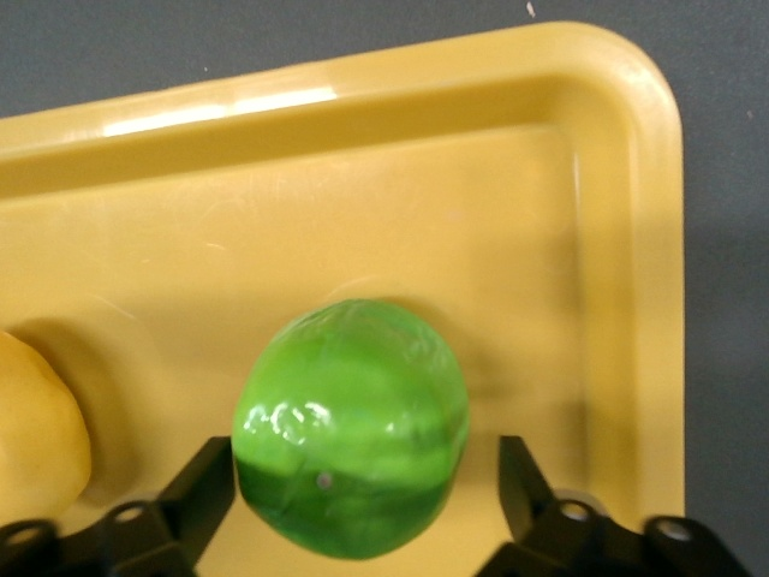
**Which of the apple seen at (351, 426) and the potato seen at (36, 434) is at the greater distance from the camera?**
It would be the potato.

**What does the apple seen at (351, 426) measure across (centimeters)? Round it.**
Approximately 7 cm.

